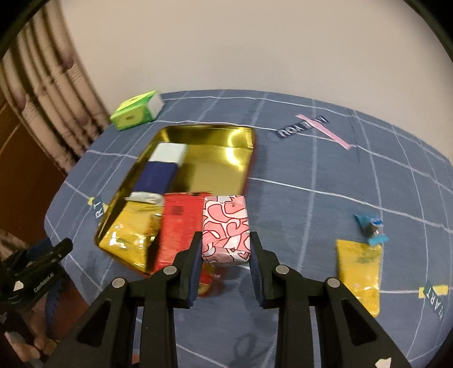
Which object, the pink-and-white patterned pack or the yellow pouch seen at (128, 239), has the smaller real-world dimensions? pink-and-white patterned pack
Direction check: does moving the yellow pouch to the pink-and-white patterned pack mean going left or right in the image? right
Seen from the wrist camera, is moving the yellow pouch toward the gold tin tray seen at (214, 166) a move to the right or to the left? right
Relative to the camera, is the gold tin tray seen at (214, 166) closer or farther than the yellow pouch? farther
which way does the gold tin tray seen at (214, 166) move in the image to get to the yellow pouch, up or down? down
